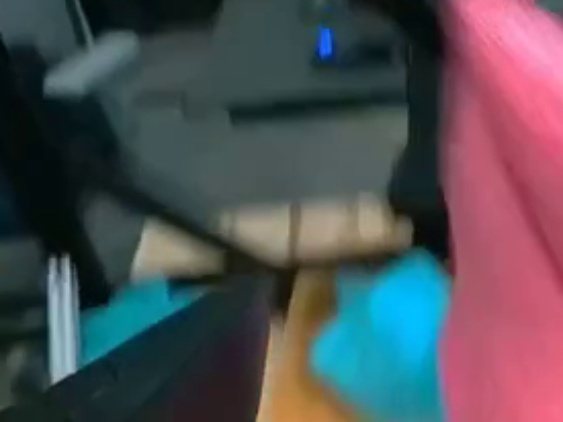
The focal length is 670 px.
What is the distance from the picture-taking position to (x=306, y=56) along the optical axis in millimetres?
1097

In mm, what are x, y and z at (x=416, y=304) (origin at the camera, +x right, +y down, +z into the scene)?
(124, 84, 596)

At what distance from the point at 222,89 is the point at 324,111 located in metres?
0.17

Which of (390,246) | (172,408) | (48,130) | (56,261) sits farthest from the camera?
(390,246)

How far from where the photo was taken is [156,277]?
785 millimetres

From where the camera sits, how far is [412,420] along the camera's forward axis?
539 millimetres

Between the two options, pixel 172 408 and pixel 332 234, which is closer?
pixel 172 408

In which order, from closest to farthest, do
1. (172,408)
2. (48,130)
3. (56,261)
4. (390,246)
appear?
1. (172,408)
2. (48,130)
3. (56,261)
4. (390,246)

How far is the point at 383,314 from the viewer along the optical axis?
59.9cm

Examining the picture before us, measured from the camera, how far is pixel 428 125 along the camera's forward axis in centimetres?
58.2

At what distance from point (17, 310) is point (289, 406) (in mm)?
363

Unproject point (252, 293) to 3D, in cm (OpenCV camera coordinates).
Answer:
(-0.4, 1.2, 9.9)

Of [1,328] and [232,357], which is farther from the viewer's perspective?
[1,328]

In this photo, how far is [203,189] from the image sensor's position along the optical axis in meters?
2.47

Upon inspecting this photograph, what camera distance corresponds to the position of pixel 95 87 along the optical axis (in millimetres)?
1602

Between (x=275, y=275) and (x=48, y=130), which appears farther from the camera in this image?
(x=275, y=275)

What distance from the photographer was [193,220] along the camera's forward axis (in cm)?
67.5

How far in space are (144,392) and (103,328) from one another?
0.67 m

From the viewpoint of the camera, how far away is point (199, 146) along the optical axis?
2719mm

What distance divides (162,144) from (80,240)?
7.060 ft

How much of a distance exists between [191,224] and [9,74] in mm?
208

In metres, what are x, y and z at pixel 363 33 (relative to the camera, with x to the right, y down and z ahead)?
(0.137, -0.293, 1.085)

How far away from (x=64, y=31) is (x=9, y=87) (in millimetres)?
1472
